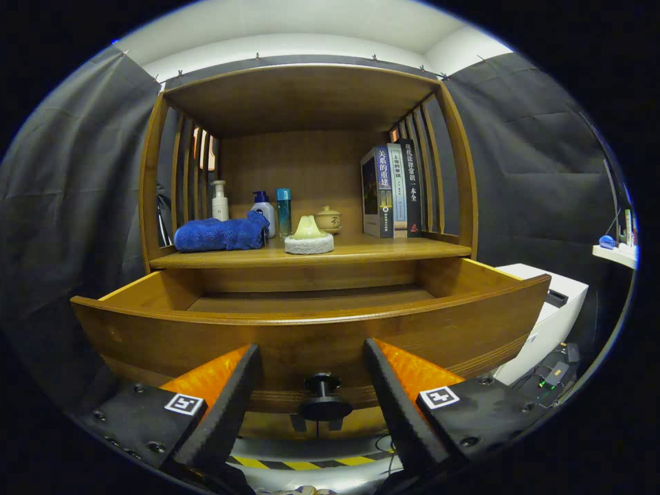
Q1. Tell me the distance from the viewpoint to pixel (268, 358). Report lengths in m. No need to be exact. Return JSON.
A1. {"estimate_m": 0.13}

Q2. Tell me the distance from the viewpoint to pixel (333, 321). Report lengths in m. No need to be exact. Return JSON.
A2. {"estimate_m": 0.13}

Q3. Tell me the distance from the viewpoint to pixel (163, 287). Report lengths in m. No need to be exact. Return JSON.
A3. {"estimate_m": 0.28}

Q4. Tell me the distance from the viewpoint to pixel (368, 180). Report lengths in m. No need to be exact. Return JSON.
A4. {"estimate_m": 0.56}

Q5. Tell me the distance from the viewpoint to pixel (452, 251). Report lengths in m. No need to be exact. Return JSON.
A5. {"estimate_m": 0.33}

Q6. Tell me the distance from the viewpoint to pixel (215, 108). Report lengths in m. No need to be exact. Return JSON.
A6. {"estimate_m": 0.37}

